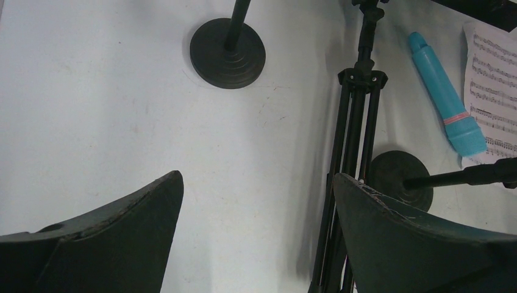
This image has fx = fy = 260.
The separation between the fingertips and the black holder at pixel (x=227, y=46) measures 277 mm.
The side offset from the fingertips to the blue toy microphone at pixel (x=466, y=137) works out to 336 mm right.
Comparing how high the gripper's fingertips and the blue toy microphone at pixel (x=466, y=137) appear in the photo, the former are lower.
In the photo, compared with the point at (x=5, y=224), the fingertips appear higher.
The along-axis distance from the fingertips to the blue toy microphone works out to 197 mm.
